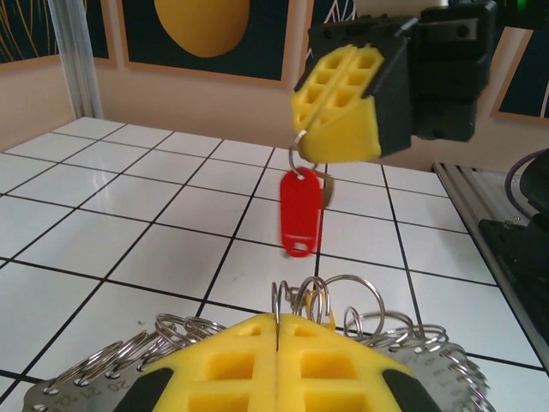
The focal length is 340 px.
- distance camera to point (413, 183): 22.5 inches
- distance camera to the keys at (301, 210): 6.9 inches
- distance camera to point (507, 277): 15.0 inches
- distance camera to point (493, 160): 25.3 inches
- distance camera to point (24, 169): 19.0 inches
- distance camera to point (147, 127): 28.9 inches
